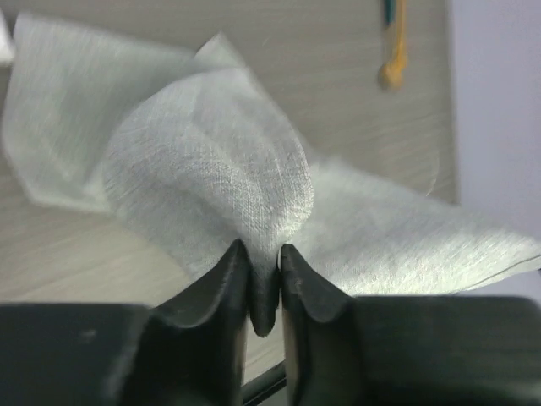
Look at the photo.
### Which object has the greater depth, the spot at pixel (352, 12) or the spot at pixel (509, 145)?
The spot at pixel (509, 145)

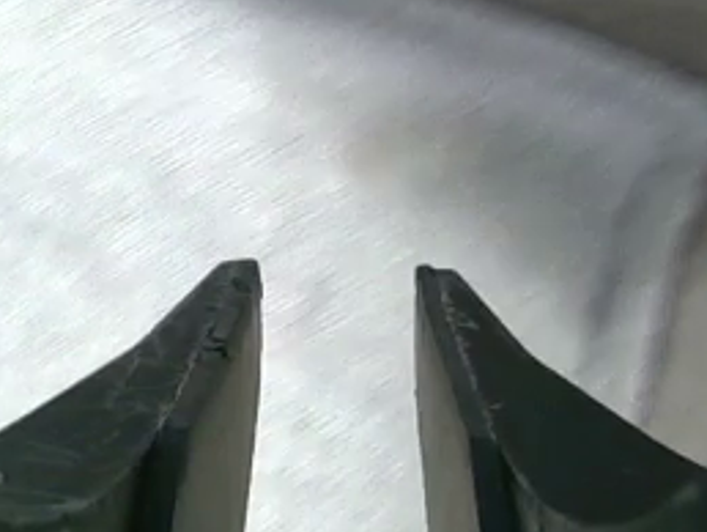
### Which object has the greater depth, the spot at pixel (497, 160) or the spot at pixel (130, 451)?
The spot at pixel (497, 160)

